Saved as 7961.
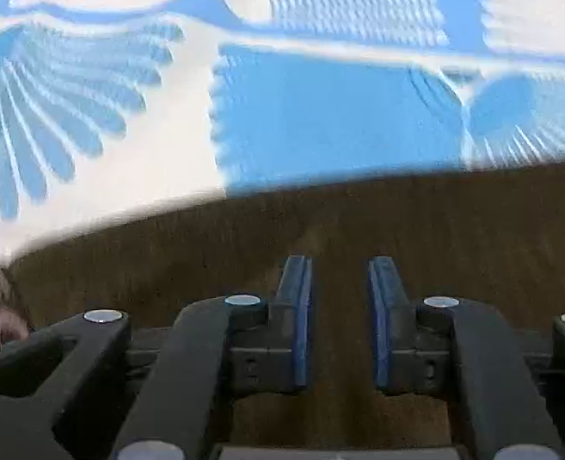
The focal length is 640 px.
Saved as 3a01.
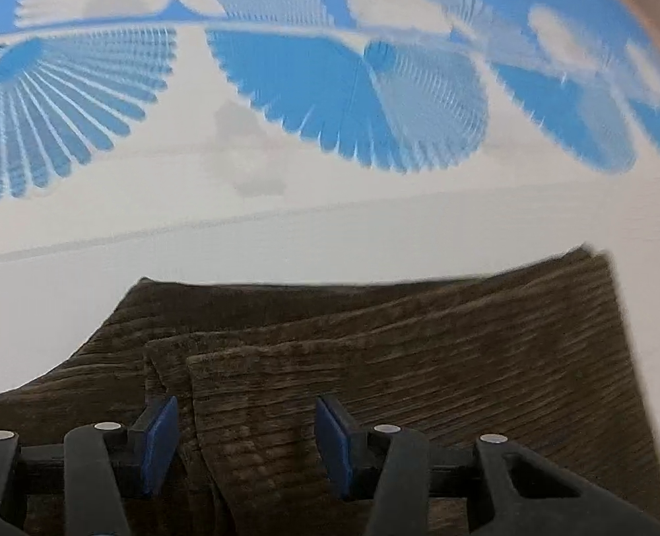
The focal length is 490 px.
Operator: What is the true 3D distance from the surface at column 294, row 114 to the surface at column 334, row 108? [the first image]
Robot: 0.8 inches
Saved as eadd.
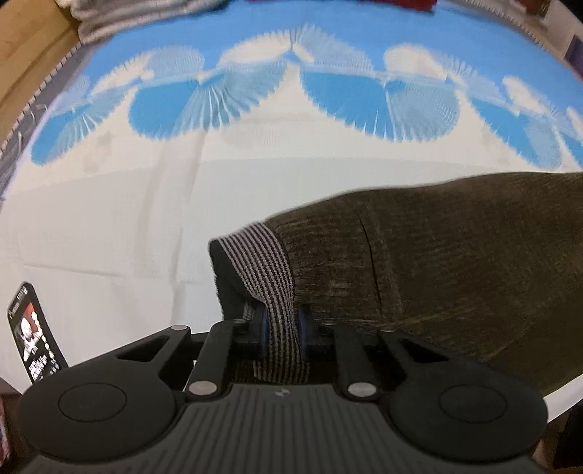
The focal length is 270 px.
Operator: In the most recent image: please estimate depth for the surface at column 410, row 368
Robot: 2.6 inches
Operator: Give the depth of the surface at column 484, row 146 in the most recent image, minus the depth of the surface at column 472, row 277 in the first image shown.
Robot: 1.9 inches
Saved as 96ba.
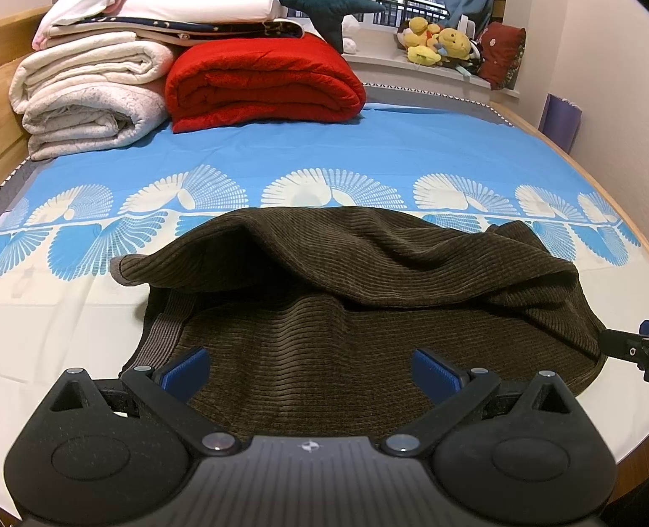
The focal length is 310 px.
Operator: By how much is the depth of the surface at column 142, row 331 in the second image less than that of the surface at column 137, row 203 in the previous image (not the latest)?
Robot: 4.1 inches
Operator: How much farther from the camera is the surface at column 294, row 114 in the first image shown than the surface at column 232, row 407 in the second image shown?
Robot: 5.7 inches
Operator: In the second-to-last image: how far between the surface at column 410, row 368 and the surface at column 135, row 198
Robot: 13.1 inches
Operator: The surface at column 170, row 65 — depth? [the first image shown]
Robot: 13.2 inches
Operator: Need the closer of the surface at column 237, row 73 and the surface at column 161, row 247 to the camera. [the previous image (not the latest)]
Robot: the surface at column 161, row 247
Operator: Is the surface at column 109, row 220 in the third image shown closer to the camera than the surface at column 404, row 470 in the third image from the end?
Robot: no
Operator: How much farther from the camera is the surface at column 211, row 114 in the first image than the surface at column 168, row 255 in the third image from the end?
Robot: 2.4 inches
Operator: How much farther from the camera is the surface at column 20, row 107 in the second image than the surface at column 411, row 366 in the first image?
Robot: 6.5 inches
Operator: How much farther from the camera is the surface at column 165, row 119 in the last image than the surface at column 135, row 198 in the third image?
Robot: 20.2 inches
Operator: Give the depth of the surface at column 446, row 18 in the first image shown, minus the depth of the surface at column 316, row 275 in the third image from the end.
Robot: 2.7 inches
